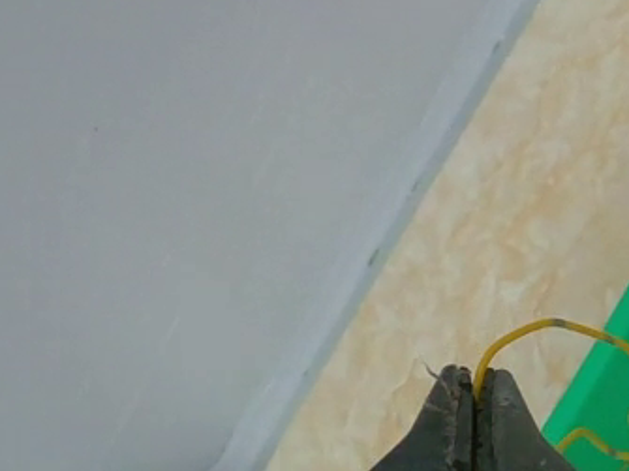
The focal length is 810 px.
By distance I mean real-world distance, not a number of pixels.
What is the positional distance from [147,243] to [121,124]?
75 mm

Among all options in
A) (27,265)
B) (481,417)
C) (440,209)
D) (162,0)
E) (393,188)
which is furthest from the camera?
(393,188)

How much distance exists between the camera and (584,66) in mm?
460

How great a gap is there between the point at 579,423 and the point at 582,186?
166 millimetres

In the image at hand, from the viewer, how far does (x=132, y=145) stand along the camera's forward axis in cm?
47.1

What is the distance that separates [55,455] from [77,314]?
0.101m

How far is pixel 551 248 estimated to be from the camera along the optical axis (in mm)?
438

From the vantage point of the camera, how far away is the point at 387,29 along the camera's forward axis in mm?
506

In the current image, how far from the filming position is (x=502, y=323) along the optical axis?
448mm

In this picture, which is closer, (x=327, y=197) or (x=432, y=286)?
(x=432, y=286)

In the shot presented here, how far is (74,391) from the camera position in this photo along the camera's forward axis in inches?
20.68

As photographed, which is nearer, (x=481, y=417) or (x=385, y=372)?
(x=481, y=417)

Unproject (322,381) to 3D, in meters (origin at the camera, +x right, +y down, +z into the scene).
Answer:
(0.007, 0.098, 0.549)

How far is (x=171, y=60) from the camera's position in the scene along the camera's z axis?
46.0cm

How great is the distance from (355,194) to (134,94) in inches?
6.25

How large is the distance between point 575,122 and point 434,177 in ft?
0.360

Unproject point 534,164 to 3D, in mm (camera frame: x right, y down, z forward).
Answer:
(129, -42, 467)

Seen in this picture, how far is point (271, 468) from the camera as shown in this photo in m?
0.563

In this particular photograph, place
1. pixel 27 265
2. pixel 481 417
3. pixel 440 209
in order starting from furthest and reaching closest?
pixel 440 209 > pixel 27 265 > pixel 481 417

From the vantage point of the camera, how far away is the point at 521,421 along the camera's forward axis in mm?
106

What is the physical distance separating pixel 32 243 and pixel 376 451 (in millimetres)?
226

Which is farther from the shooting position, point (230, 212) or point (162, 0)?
point (230, 212)

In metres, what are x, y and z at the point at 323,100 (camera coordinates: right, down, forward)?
(0.008, -0.082, 0.510)
